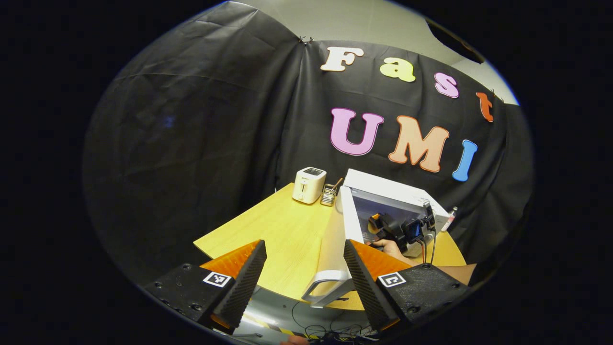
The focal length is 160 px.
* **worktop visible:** YES
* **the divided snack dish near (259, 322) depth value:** Not visible
